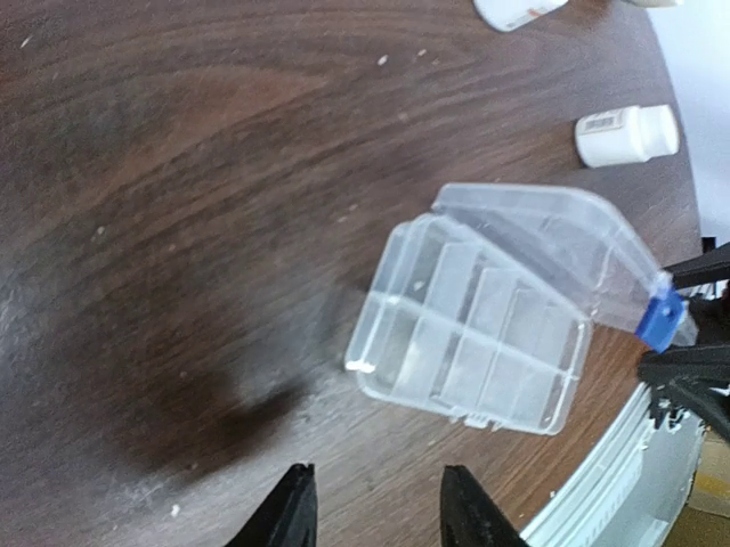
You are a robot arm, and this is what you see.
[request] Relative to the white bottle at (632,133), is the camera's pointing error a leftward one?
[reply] yes
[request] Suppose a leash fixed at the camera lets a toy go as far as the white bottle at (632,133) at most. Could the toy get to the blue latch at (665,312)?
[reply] yes
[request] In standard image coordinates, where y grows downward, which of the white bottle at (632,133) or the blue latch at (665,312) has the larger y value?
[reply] the blue latch
